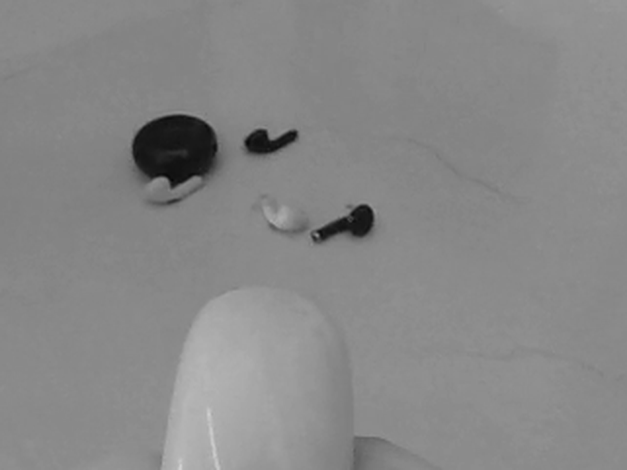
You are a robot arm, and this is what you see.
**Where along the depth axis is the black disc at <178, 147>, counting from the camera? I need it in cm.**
41.9 centimetres

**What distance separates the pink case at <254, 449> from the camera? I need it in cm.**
7.4 centimetres

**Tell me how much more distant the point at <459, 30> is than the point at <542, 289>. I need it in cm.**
18.4 centimetres

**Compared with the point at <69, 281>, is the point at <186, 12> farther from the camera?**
yes

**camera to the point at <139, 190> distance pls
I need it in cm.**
42.2 centimetres

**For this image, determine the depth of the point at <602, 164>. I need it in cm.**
43.7 centimetres

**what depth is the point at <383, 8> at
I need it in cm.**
57.9 centimetres

